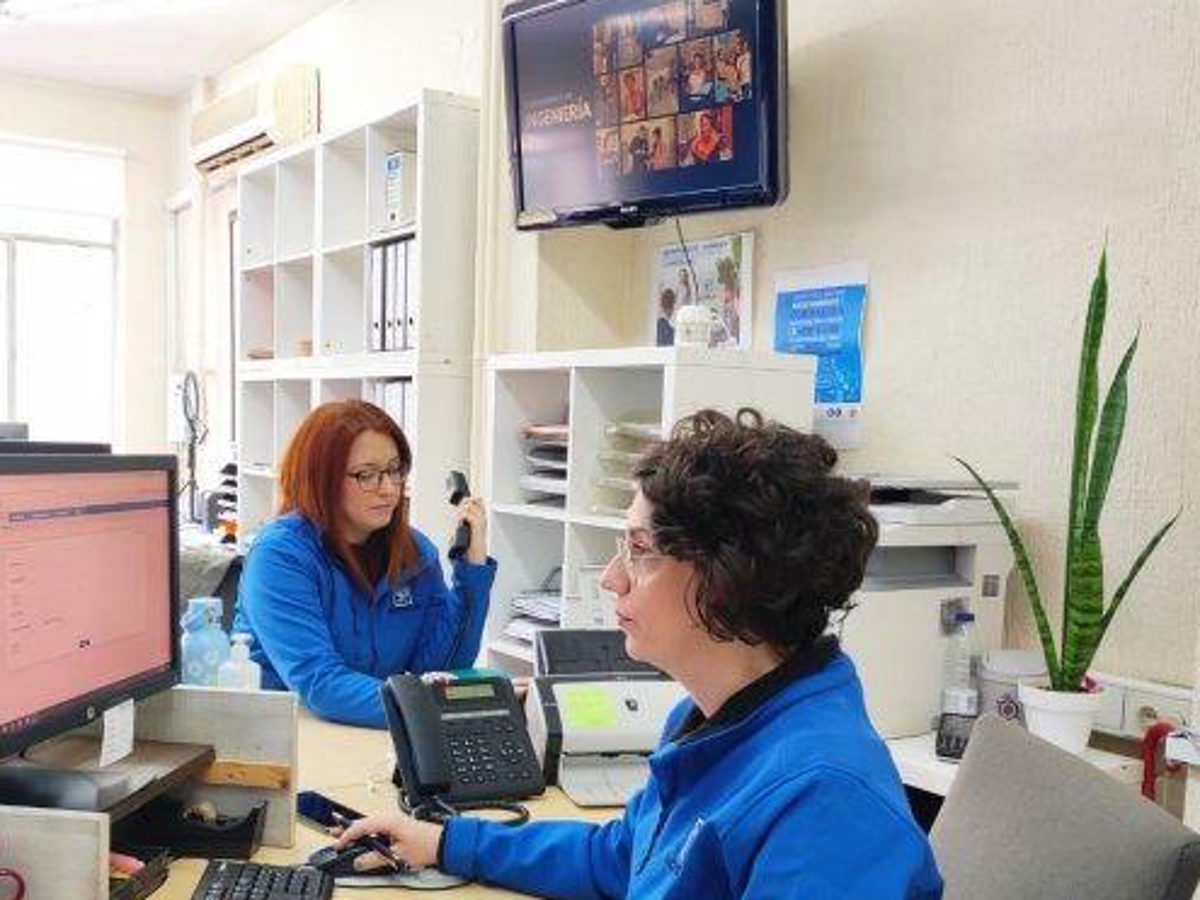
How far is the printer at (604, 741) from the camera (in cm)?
195.1
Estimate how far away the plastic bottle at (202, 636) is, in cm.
197.7
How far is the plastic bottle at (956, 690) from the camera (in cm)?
220.7
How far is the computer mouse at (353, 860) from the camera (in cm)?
152.4
